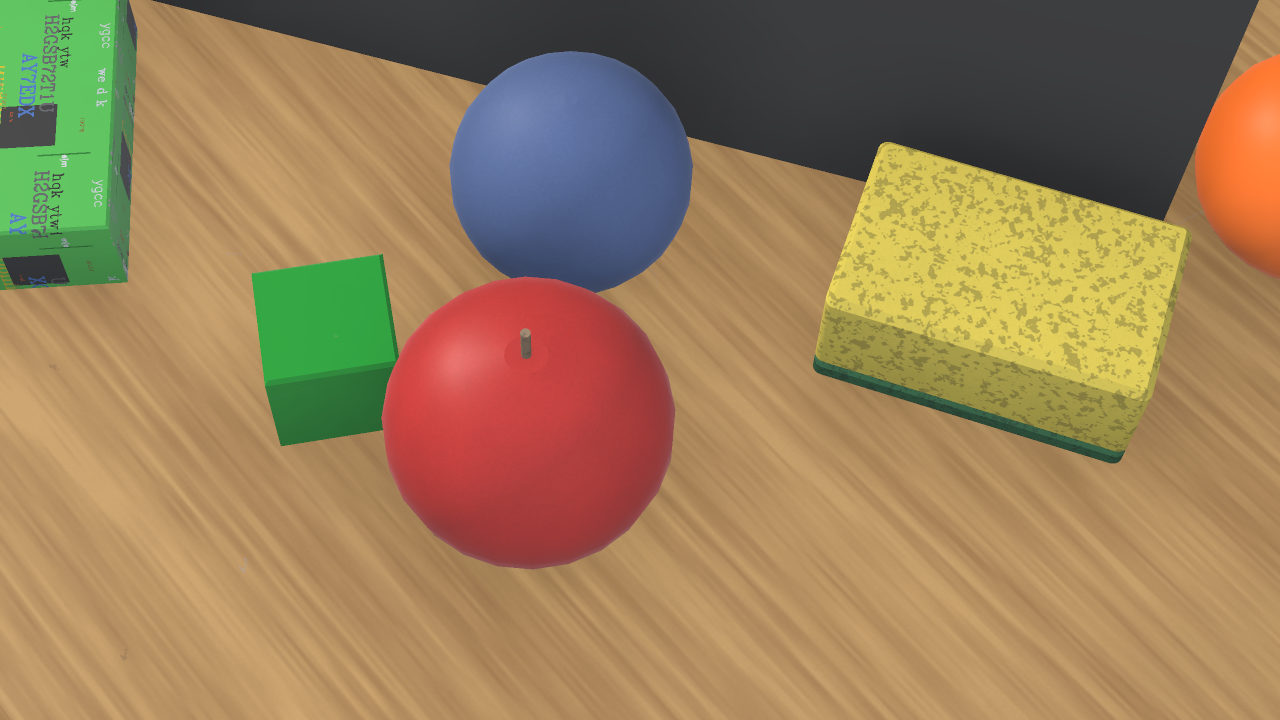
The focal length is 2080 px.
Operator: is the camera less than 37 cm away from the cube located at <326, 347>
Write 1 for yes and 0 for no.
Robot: 0
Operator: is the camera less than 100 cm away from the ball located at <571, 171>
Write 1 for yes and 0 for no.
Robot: 1
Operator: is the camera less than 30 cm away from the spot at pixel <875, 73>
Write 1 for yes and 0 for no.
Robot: 0
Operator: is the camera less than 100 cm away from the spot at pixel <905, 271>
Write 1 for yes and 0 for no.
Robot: 1
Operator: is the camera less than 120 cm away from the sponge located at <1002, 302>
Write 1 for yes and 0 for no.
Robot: 1
